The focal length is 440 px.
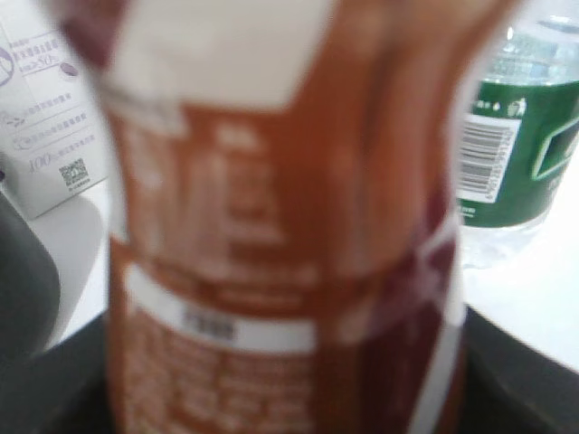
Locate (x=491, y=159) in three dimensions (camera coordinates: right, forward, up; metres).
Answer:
(0.059, 0.131, 0.012)

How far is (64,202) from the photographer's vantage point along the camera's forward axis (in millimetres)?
211

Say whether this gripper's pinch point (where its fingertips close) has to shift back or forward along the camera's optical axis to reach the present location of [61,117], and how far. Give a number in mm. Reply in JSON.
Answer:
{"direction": "forward", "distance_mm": 75}

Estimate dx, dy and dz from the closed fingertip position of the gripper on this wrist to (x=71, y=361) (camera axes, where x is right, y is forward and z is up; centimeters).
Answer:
(-3.5, -4.7, -0.1)

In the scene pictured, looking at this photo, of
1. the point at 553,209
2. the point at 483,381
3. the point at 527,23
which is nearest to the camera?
the point at 483,381

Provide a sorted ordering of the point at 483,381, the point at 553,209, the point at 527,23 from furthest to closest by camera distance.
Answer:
the point at 553,209, the point at 527,23, the point at 483,381

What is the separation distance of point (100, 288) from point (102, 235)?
3.0 centimetres

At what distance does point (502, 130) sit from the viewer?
124 mm

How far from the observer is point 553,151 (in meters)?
0.130

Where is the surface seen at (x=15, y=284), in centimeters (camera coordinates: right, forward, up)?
(-8.7, 14.1, -2.7)

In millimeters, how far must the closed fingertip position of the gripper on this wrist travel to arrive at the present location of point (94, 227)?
115

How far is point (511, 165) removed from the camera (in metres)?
0.131

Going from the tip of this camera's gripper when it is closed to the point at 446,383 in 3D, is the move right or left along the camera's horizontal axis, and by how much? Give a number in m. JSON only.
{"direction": "right", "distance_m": 0.028}

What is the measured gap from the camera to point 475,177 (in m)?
0.136

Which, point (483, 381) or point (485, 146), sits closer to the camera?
point (483, 381)

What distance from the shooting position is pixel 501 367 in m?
0.071

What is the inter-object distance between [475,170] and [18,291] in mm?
148

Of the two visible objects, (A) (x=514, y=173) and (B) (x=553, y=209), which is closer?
(A) (x=514, y=173)

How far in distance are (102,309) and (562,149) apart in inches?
6.38

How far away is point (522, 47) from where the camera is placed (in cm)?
11.3

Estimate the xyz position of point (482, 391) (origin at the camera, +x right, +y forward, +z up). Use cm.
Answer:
(2.8, 6.5, -2.8)

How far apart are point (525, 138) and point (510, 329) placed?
0.062 meters

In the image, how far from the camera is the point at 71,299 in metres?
0.169

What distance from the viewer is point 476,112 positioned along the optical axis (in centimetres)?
12.4

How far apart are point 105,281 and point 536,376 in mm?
153

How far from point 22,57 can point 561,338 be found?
21.8 centimetres
